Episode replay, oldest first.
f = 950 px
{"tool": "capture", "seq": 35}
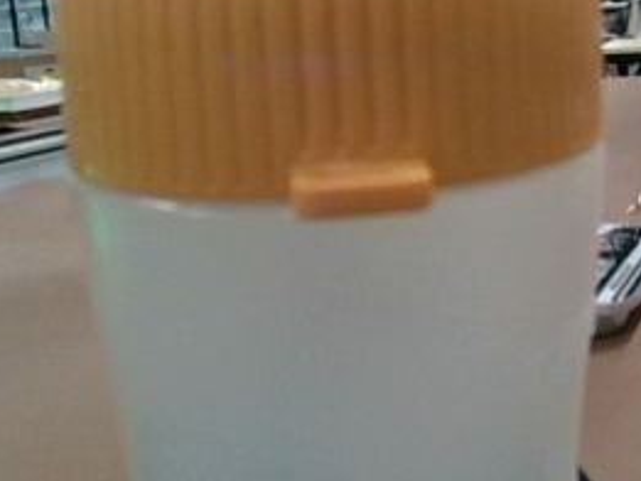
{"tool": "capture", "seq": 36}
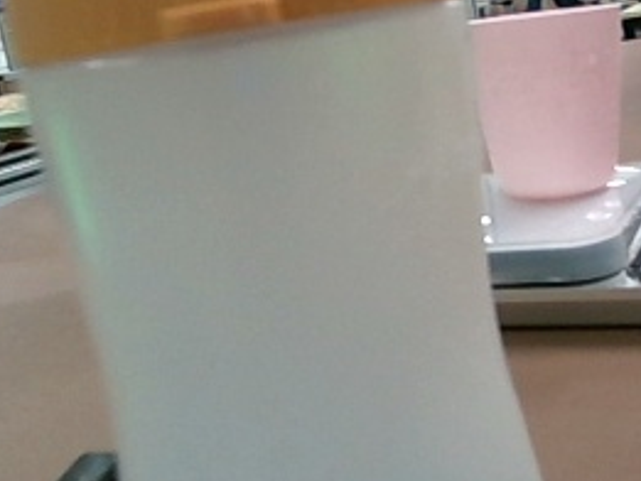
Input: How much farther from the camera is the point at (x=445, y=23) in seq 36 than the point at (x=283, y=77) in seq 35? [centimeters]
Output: 2.7
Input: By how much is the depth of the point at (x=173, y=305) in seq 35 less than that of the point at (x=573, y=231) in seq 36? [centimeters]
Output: 28.4
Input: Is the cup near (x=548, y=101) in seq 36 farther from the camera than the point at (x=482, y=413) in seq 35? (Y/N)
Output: Y
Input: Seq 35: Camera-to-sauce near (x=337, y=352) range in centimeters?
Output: 8.1
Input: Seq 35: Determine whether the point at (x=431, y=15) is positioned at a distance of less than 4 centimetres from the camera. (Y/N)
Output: N
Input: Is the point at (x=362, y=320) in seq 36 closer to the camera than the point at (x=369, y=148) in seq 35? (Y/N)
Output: N
